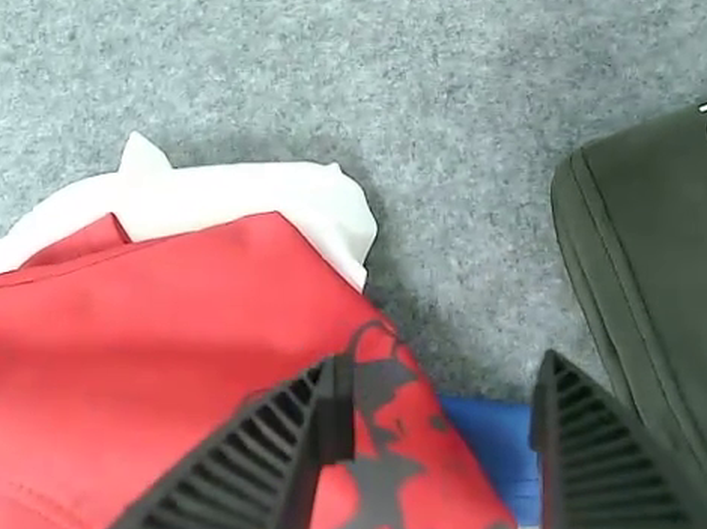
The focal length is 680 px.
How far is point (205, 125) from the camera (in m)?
0.328
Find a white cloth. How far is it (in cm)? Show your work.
Pixel: (158, 200)
Endpoints: (33, 207), (370, 213)
Apparent size = √((370 − 33)² + (213 − 207)²) = 337 px
Physical size ≈ 13.5 cm
Distance = focal length × physical size ÷ apparent size = 680 × 13.5 ÷ 337 = 27.2 cm
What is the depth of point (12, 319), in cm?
21.9
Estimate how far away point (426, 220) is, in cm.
30.5
